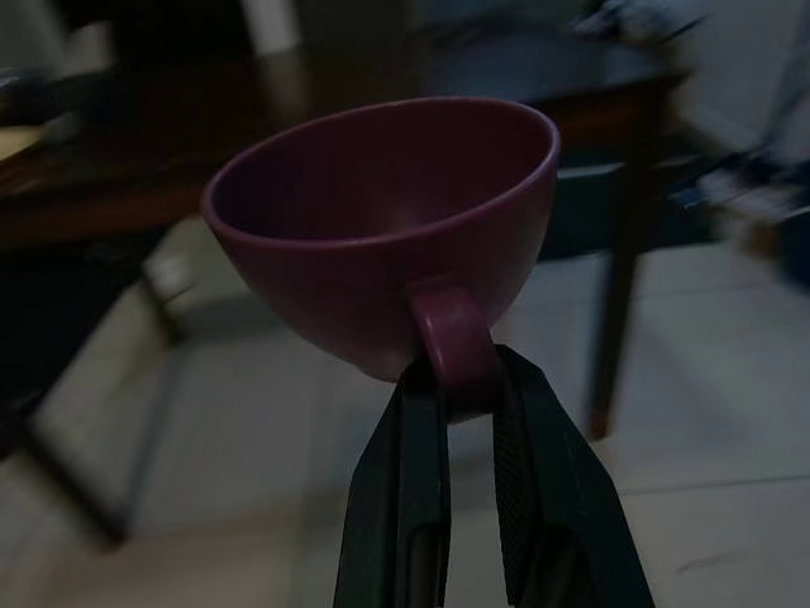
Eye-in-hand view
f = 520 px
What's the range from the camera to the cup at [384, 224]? 17.0 cm.
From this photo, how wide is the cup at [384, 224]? 8.0 cm.
